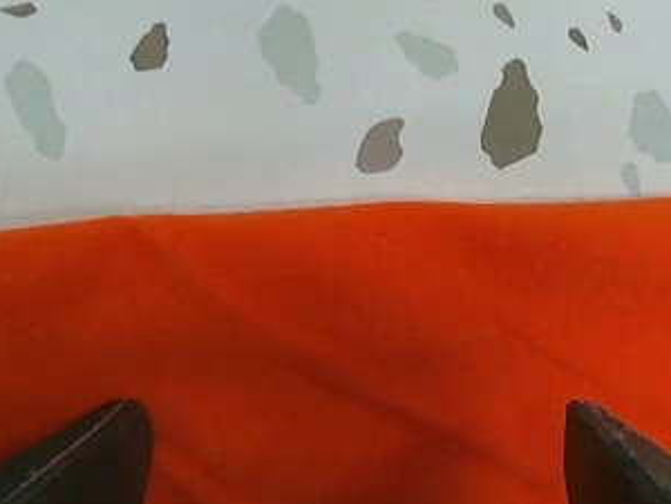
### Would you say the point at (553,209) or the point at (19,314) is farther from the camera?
Comparing how far the point at (553,209) and the point at (19,314) are from the camera, the farther is the point at (553,209).

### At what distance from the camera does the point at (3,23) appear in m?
The camera is separated from the point at (3,23) by 0.159 m.

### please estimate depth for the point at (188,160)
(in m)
The point at (188,160) has a depth from the camera of 0.166 m.

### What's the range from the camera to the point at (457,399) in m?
The point at (457,399) is at a depth of 0.172 m.

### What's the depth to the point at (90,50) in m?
The camera's distance to the point at (90,50) comes out to 0.163 m.

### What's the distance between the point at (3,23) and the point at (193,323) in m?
The segment joining the point at (3,23) and the point at (193,323) has a length of 0.063 m.

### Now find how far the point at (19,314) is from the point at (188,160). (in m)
distance from the point at (188,160) to the point at (19,314) is roughly 0.041 m

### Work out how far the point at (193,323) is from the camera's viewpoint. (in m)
The point at (193,323) lies at roughly 0.159 m from the camera.

